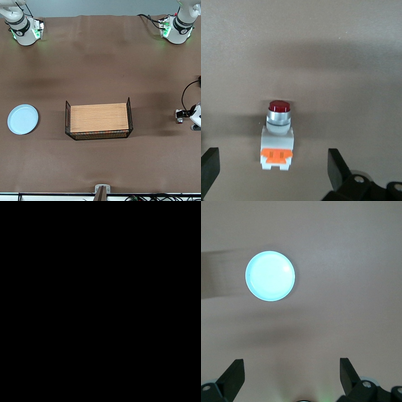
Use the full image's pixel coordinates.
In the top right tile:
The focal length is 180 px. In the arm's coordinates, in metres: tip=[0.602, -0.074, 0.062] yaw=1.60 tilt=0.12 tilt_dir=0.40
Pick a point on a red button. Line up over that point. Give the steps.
Red button: pixel (277, 134)
Going straight down, the gripper lands at: (274, 138)
Gap right in the image: about 0.004 m
Gap up in the image: about 0.002 m
Image right, in the arm's axes = (cos(yaw), sin(yaw)) = (cos(1.60), sin(1.60)) = (-0.029, 1.000)
Image up, in the arm's axes = (-sin(yaw), cos(yaw)) = (-1.000, -0.029)
Move = gap right * image right + gap up * image up = 0.004 * (-0.029, 1.000) + 0.002 * (-1.000, -0.029) = (-0.002, 0.004) m
New position = tip + move = (0.602, -0.074) + (-0.002, 0.004) = (0.600, -0.070) m
Distance to move = sqrt((-0.002)^2 + 0.004^2) = 0.004 m
Lined up already (within 0.02 m)? 0.004 < 0.02, so yes
